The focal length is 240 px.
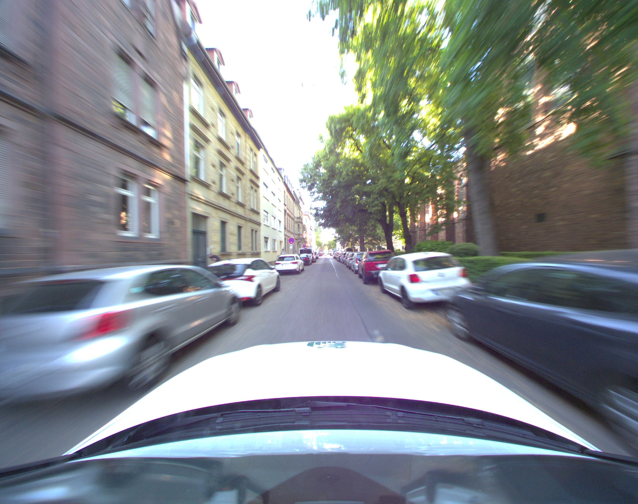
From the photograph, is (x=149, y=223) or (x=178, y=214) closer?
(x=149, y=223)

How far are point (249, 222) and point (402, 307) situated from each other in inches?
623

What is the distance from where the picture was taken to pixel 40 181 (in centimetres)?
530

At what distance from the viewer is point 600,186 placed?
11.6 m

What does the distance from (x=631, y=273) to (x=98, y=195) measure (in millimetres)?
9854

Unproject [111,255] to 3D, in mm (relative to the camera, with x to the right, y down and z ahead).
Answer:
(-6040, 140, 6793)

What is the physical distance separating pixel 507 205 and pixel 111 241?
22401 millimetres

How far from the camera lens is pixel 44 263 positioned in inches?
211

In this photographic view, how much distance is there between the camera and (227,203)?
15481 mm

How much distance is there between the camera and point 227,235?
51.1 ft

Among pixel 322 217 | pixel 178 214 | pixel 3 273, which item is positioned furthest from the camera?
pixel 322 217

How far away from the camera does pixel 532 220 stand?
15.3 meters

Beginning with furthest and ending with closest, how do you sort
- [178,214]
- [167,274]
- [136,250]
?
1. [178,214]
2. [136,250]
3. [167,274]

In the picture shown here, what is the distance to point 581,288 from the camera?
229 centimetres

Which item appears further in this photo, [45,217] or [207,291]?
[45,217]

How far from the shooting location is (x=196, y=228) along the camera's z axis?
12.9 metres

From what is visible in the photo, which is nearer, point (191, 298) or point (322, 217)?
point (191, 298)

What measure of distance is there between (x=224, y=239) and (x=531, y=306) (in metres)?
15.4

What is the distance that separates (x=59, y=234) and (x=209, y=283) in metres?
4.23

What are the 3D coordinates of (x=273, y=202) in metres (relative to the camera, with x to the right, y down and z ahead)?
(-6.21, -6.00, 29.92)

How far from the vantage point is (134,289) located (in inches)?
112

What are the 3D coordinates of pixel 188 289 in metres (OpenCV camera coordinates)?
(-2.18, 0.62, 3.85)

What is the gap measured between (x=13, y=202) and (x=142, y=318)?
16.7 feet
